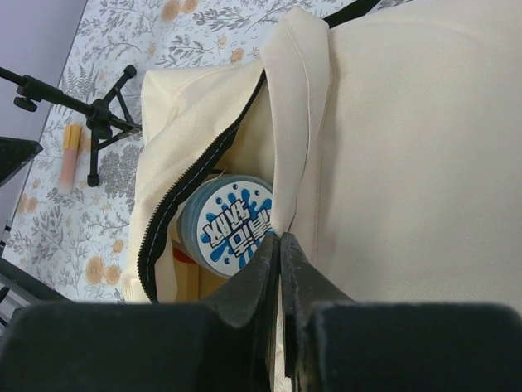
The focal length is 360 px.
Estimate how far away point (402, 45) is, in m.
0.218
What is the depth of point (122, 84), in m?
0.522
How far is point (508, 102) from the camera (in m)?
0.186
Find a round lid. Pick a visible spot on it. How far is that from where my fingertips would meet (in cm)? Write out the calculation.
Where the fingertips would meet: pixel (279, 241), depth ≈ 14.9 cm
Round lid: pixel (227, 227), depth ≈ 21.4 cm
Ahead = object depth - fingertip depth = 21.4 - 14.9 = 6.5 cm
Right of the fingertips ≈ -3.2 cm
Down from the fingertips ≈ 0.0 cm
Total distance = √(ahead² + right² + down²) = √(6.5² + (-3.2)² + 0.0²) = 7.2 cm
